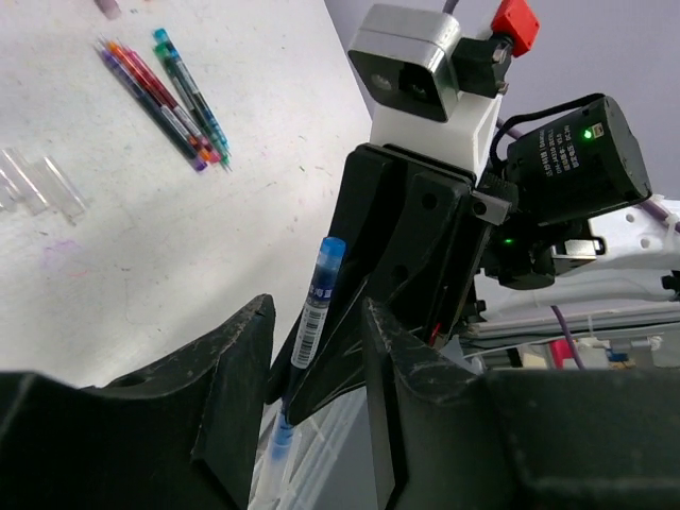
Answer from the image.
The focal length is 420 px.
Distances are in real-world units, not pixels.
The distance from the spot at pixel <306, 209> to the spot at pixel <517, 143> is 30.6 centimetres.
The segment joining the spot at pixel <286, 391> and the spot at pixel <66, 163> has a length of 22.7 centimetres.
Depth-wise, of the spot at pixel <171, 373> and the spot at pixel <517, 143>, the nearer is the spot at pixel <171, 373>.
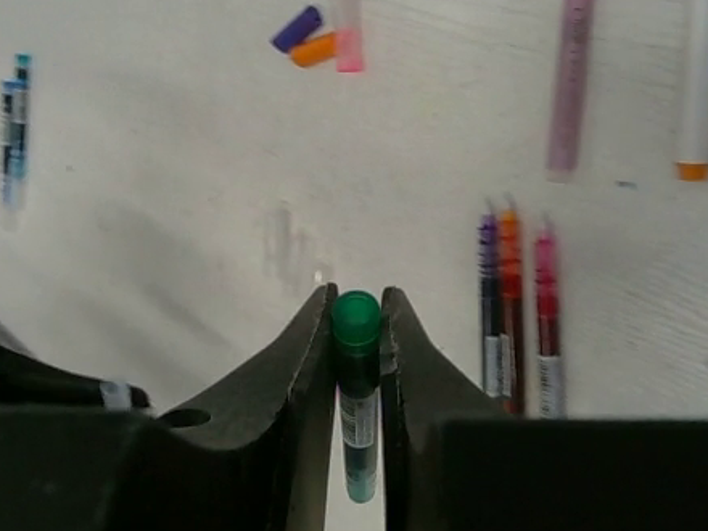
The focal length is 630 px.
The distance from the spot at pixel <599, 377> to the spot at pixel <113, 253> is 38.9 centimetres.
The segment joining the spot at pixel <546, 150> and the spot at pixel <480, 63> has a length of 5.1 centimetres.
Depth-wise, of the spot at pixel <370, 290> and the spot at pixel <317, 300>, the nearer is the spot at pixel <317, 300>.
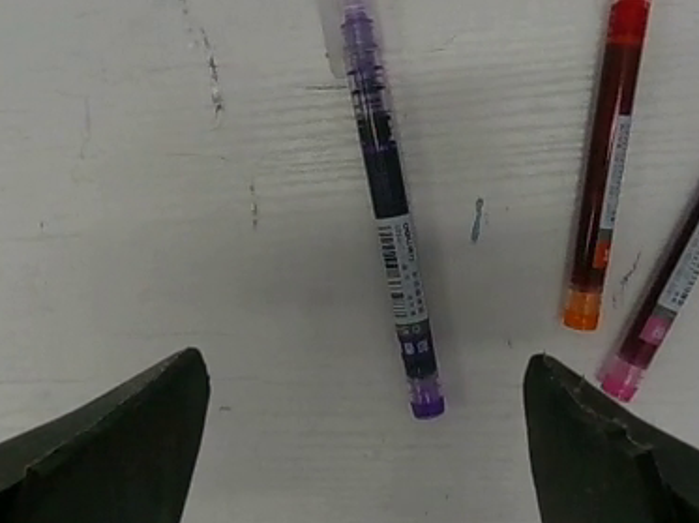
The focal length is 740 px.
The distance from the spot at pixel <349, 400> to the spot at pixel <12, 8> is 14.6 centimetres.
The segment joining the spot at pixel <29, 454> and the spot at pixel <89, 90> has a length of 14.4 centimetres.
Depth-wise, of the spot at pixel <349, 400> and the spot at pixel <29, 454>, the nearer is the spot at pixel <29, 454>.
